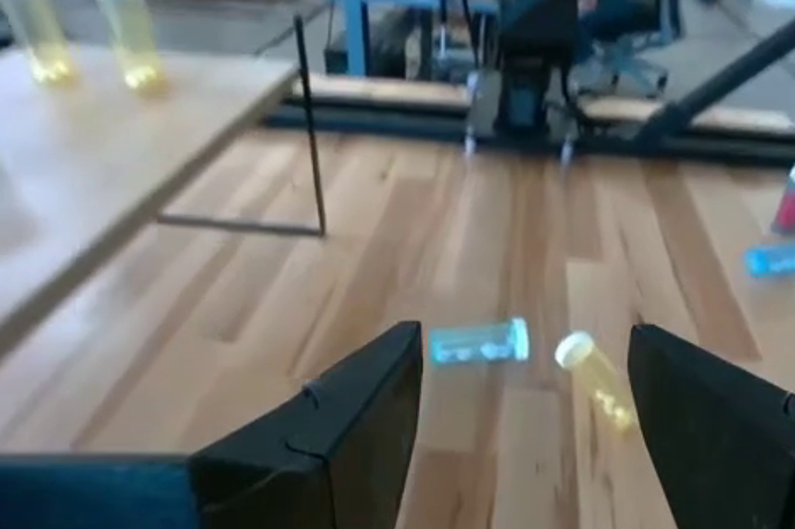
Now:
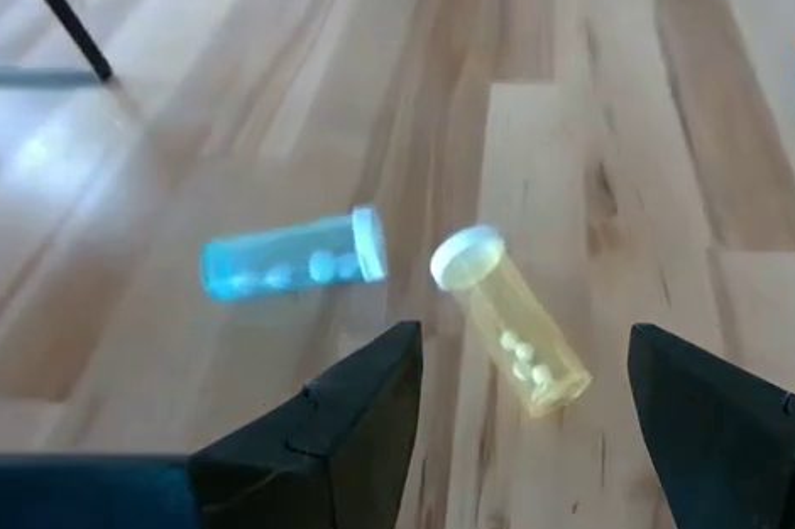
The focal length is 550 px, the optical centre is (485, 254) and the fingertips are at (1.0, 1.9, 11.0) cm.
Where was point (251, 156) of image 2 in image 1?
[428, 286]
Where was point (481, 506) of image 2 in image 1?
[595, 476]
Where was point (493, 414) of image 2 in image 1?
[595, 432]
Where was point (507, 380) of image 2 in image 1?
[600, 415]
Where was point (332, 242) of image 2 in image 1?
[494, 337]
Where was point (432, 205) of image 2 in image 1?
[542, 326]
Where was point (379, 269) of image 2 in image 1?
[525, 353]
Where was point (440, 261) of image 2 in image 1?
[562, 350]
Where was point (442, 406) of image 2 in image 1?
[567, 429]
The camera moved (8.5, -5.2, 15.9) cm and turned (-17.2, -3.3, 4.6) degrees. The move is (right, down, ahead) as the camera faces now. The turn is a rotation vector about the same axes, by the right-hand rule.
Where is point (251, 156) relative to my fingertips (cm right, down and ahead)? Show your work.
Same point in image 1: (428, 286)
Lens distortion: small
Corrected for the turn = (428, 286) rotated by (17.2, 3.3, -4.6) degrees = (455, 122)
Parallax in x = 455 - 251 = 204 px
Pixels from centre = 455 - 485 = -30 px
Depth = (focal length · move right - pixels from centre · move ahead) / parallax = (550 · 8.5 - (-30) · 15.9) / 204 = (4675 - (-477)) / 204 = 5152 / 204 = 25.3 cm
Right of the camera ≈ -10.9 cm
Down from the camera ≈ -4.6 cm
Offset = (right, down, depth) - fingertips = (-10.9, -4.6, 25.3) - (1.0, 1.9, 11.0) = (-11.9, -6.5, 14.3) cm
Between the fingers? no
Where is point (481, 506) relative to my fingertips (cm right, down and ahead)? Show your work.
Same point in image 1: (595, 476)
Lens distortion: small
Corrected for the turn = (595, 476) rotated by (17.2, 3.3, -4.6) degrees = (630, 292)
Parallax in y = 292 - 506 = -214 px
Pixels from centre = 292 - 254 = 38 px
Depth = (focal length · move down - pixels from centre · move ahead) / parallax = (550 · (-5.2) - 38 · 15.9) / (-214) = (-2860 - 604.2) / (-214) = -3464.2 / (-214) = 16.2 cm
Right of the camera = (x - centre x) · depth / focal length = (481 - 485) · 16.2 / 550 = -0.1 cm
Down from the camera = (y - centre y) · depth / focal length = (506 - 254) · 16.2 / 550 = 7.4 cm
Offset = (right, down, depth) - fingertips = (-0.1, 7.4, 16.2) - (1.0, 1.9, 11.0) = (-1.1, 5.5, 5.2) cm
Between the fingers? no
